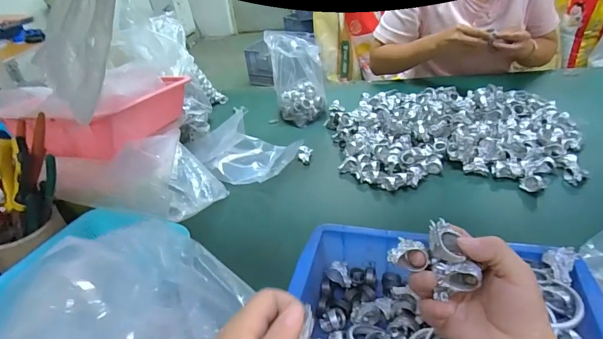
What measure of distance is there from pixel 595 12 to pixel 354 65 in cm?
147.3

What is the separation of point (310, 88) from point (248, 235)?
441 mm

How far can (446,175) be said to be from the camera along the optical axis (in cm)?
67.5

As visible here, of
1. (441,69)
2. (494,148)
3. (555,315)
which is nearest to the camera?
(555,315)

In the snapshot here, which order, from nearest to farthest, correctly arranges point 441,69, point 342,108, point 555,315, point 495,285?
1. point 495,285
2. point 555,315
3. point 342,108
4. point 441,69

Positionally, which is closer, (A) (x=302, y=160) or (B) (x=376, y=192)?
(B) (x=376, y=192)

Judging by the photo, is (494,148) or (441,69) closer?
(494,148)

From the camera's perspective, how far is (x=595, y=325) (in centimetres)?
34.6

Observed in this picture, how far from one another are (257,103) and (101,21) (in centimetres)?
82.8

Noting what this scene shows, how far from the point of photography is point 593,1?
2.219m

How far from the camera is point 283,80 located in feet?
3.030

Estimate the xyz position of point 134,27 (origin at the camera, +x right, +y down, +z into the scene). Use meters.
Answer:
(-0.385, -0.326, 0.874)

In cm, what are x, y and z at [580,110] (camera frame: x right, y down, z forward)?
(61.4, -13.0, 83.5)

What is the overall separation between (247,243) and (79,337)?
284 millimetres

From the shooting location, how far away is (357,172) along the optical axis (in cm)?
69.7

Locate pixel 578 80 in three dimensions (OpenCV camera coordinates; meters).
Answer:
(0.673, -0.217, 0.923)

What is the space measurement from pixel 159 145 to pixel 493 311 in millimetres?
531

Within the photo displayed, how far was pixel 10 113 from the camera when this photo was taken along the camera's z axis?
58.4 cm

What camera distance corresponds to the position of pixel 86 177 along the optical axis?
56.1 centimetres

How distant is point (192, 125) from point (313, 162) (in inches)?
11.92

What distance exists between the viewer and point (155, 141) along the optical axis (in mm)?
629

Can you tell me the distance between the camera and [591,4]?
2.222 metres

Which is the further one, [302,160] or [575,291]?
[302,160]
